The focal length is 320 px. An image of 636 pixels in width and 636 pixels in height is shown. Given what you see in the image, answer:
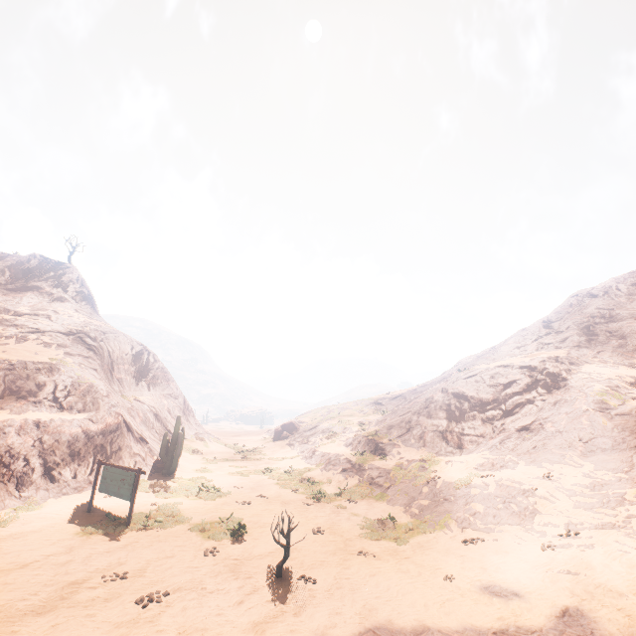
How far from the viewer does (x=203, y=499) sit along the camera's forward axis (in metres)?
17.8

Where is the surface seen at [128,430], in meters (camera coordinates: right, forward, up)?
(-12.99, 21.83, -7.74)

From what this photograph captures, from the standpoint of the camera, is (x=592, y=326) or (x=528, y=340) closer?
(x=592, y=326)

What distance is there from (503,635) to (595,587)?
315 centimetres

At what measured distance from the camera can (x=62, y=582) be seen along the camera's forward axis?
9.09m

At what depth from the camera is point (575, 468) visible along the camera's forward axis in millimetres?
15125

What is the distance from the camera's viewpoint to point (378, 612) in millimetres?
8523

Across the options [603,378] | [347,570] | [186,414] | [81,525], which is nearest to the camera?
[347,570]

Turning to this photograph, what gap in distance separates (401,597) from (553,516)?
7555 millimetres

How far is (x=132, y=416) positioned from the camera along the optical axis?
27.2 metres

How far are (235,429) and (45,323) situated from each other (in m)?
48.4

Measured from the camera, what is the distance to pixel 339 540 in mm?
13422

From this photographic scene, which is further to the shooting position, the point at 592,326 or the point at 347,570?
the point at 592,326

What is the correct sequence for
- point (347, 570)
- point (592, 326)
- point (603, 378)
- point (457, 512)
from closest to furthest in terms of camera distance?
point (347, 570) < point (457, 512) < point (603, 378) < point (592, 326)

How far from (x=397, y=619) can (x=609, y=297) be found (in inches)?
1568

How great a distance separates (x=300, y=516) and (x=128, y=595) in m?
8.85

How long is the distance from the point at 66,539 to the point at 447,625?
13.2 meters

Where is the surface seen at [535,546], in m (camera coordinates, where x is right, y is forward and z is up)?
(7.49, 10.98, -7.87)

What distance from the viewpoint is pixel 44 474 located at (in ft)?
52.2

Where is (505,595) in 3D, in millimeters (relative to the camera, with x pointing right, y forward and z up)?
(5094, 8648, -7554)

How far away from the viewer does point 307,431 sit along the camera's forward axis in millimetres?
42625

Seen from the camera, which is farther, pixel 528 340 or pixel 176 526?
pixel 528 340

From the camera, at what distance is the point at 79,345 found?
92.2 ft
